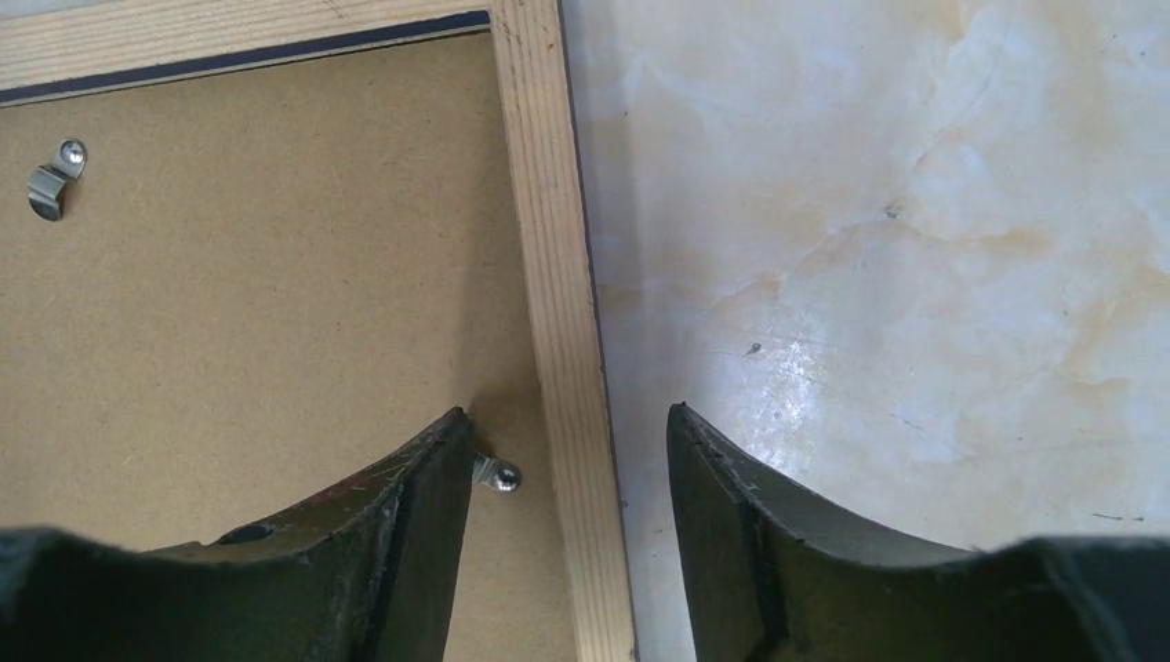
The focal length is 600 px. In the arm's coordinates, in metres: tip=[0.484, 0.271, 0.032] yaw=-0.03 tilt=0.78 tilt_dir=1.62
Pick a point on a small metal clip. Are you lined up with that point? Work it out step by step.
Small metal clip: at (58, 173)
Spot straight below the gripper: (569, 417)
Offset right in the picture ~ -0.132 m
Offset up in the picture ~ 0.060 m
Picture right, in the arm's axes = (cos(yaw), sin(yaw)) = (cos(-0.03), sin(-0.03)) = (1.000, -0.030)
Picture up, in the arm's axes = (-sin(yaw), cos(yaw)) = (0.030, 1.000)
Move = offset right * picture right + offset up * picture up = -0.132 * (1.000, -0.030) + 0.060 * (0.030, 1.000) = (-0.130, 0.064) m
Target = tip + move = (0.484, 0.271) + (-0.130, 0.064) = (0.354, 0.335) m
Length of the move = sqrt((-0.130)**2 + 0.064**2) = 0.145 m
Lined up (within 0.02 m)? 0.145 >= 0.02, so no
